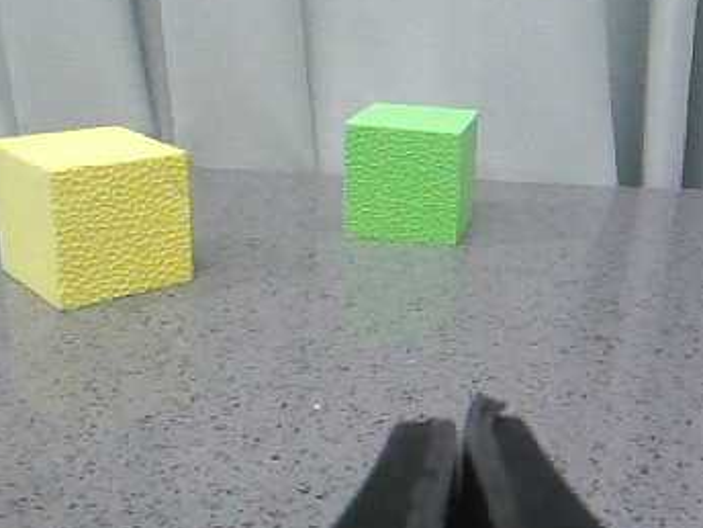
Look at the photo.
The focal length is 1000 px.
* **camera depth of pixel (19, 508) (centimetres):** 29.4
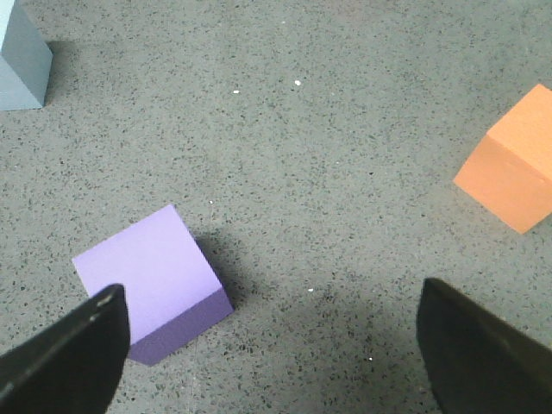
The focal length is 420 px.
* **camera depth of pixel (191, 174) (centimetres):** 32.4
